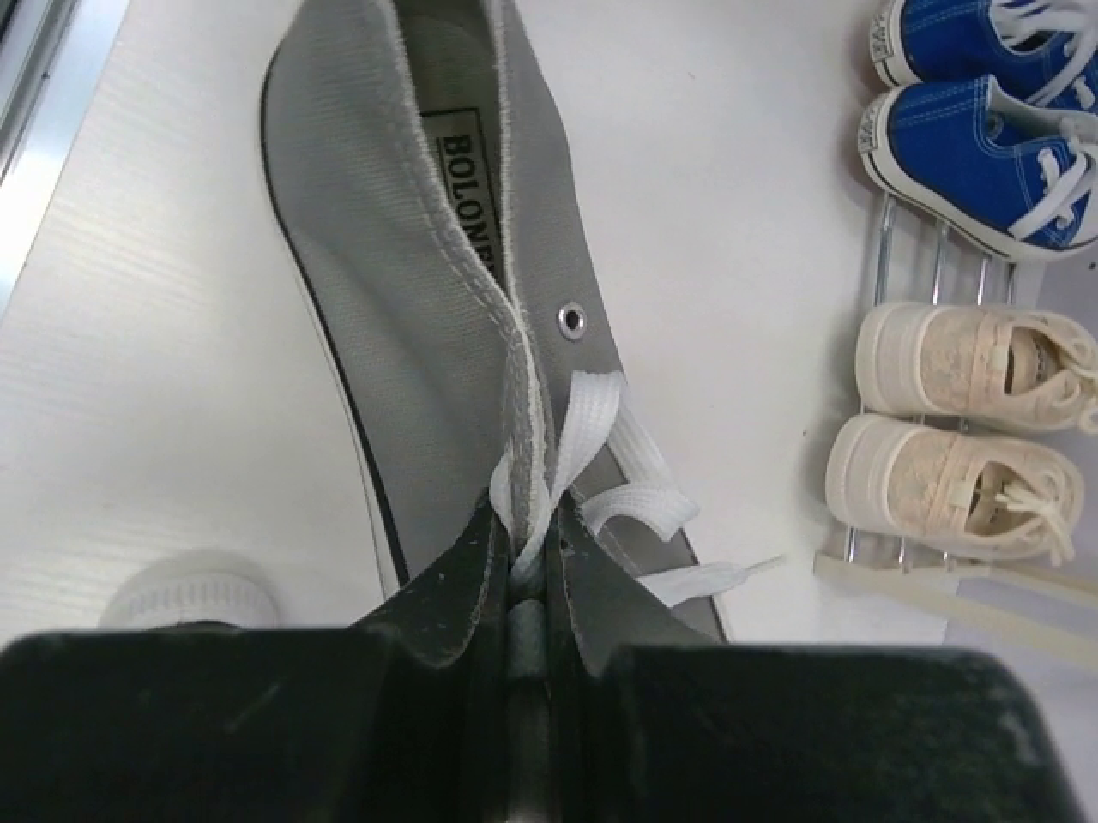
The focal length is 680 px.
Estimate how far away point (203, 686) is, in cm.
3.2
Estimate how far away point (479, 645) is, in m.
0.071
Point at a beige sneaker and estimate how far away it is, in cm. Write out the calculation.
Position in the image: (989, 498)
Opposite edges: (944, 551), (963, 434)
Apparent size = √((963 − 944)² + (551 − 434)²) = 119 px
Actual size ≈ 7.7 cm
Depth = focal length × actual size / apparent size = 680 × 7.7 / 119 = 44.0 cm
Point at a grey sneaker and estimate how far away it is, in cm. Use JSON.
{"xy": [417, 146], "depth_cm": 11.1}
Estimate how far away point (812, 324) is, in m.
0.483
